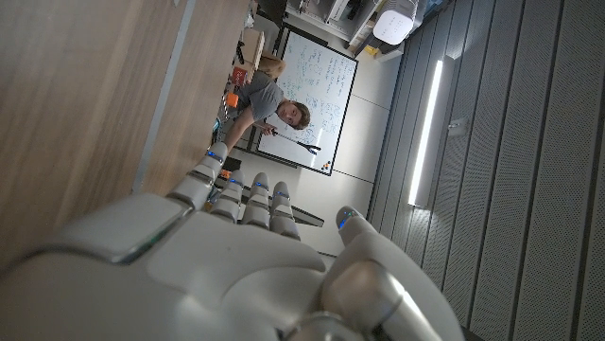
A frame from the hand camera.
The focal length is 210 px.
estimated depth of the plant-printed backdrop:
Not in this picture.
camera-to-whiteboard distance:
2.13m.
